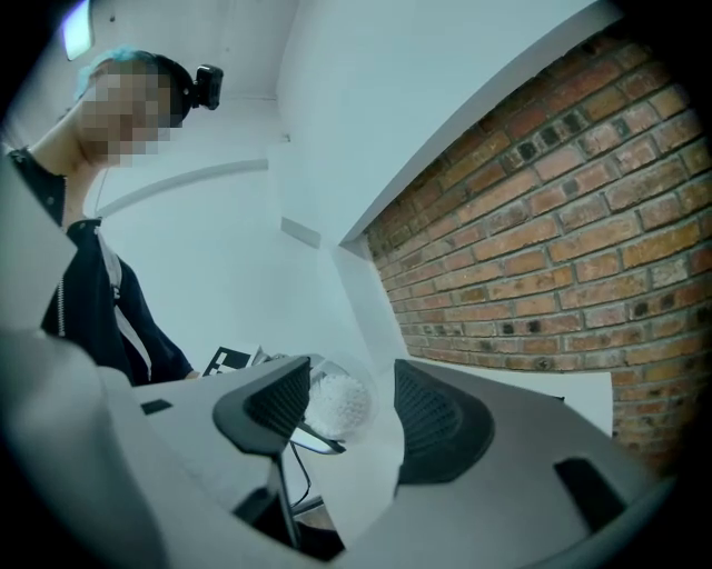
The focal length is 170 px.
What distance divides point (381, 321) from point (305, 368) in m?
0.75

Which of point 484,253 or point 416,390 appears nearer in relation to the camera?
point 416,390

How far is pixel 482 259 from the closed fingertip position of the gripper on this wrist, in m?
0.48

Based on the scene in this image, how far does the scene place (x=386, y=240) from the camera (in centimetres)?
72.6

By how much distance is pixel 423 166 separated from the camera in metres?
0.39

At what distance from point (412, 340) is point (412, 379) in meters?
0.77

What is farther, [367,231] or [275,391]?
[367,231]

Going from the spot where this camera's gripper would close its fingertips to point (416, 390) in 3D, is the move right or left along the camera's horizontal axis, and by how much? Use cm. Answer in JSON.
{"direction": "right", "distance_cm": 3.7}

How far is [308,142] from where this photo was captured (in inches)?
28.44

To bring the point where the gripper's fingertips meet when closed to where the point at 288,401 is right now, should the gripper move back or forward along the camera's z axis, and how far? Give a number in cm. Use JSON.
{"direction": "back", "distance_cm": 3.6}

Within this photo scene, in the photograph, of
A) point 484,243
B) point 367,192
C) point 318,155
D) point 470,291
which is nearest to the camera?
point 484,243

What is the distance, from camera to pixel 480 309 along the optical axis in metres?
0.44

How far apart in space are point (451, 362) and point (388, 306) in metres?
0.39

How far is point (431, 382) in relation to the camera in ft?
0.21

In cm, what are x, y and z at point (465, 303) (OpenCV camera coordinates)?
(35.9, 7.3, 48.3)

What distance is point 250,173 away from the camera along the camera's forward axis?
2.814 feet

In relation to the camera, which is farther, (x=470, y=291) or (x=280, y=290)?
(x=280, y=290)

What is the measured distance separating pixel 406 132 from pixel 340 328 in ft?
2.79

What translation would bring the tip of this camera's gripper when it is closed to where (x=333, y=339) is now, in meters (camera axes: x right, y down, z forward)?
(-0.105, 0.252, 0.739)

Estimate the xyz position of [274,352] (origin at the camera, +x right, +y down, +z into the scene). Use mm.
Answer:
(-386, 344, 725)

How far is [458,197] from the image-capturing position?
15.90 inches

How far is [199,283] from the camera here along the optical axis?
65.1 cm

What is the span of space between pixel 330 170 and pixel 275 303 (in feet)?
2.20

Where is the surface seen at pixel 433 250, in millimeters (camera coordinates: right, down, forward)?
(269, -105, 539)

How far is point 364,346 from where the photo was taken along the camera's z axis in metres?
0.75

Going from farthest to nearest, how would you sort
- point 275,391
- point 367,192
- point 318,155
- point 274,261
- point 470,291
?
1. point 274,261
2. point 318,155
3. point 367,192
4. point 470,291
5. point 275,391

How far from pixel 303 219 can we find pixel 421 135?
2.074ft
